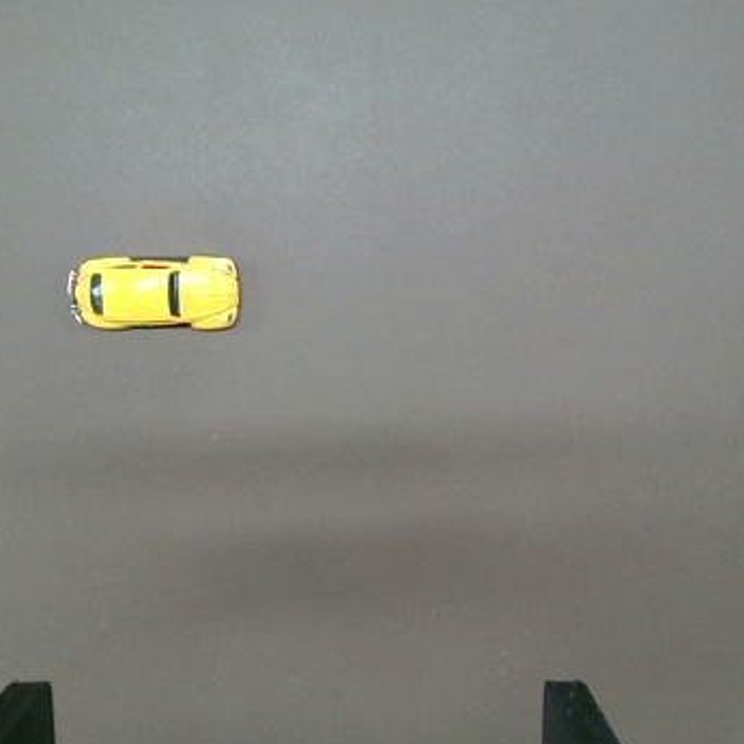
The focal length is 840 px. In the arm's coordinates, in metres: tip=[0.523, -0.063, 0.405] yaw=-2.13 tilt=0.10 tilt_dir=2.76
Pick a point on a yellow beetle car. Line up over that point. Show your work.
Yellow beetle car: at (196, 289)
Going straight down, the gripper lands at: (326, 363)
Error right in the picture: about -0.081 m
Error up in the picture: about 0.054 m
Picture right, in the arm's axes = (cos(yaw), sin(yaw)) = (cos(-2.13), sin(-2.13)) = (-0.531, -0.848)
Picture up, in the arm's axes = (-sin(yaw), cos(yaw)) = (0.848, -0.531)
Move = error right * picture right + error up * picture up = -0.081 * (-0.531, -0.848) + 0.054 * (0.848, -0.531) = (0.089, 0.040) m
Goal = tip + move = (0.523, -0.063) + (0.089, 0.040) = (0.612, -0.023) m
Distance to move = sqrt(0.089^2 + 0.040^2) = 0.098 m
Lined up before the move (within 0.02 m)? 0.098 >= 0.02, so no
